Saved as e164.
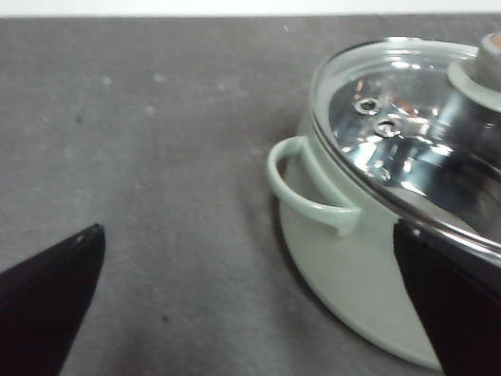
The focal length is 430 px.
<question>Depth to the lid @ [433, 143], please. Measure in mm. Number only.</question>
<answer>416</answer>
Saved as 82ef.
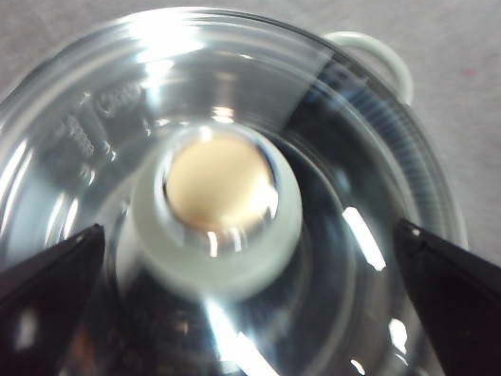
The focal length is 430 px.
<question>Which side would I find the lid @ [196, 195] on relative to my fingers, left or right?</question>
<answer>left</answer>
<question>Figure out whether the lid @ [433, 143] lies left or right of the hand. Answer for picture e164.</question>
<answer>right</answer>
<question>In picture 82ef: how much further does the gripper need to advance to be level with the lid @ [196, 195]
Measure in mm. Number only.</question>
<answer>29</answer>
